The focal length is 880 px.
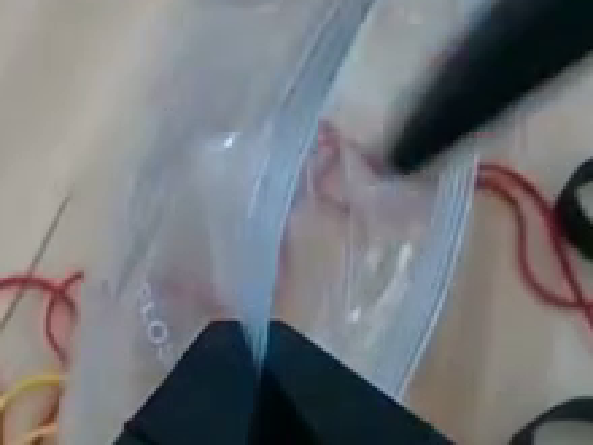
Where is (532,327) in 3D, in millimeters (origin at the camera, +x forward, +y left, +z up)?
(300, -76, -34)

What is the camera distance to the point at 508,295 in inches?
12.02

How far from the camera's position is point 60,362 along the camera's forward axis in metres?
0.267

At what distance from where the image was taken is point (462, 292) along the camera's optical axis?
11.92 inches

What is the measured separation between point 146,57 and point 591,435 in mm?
201

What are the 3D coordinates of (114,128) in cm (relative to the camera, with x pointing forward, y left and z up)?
(31.3, 6.7, 3.4)

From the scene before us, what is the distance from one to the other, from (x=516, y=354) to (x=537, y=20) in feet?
0.704

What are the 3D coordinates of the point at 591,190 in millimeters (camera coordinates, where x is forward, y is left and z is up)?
(331, -104, 12)

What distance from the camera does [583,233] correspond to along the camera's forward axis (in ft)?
1.034

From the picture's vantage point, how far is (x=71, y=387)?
0.846ft

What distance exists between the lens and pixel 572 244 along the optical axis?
31.8 centimetres

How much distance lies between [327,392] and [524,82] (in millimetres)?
40

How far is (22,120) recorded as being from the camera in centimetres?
30.8

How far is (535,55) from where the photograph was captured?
9.6cm

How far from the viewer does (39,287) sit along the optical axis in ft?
0.914
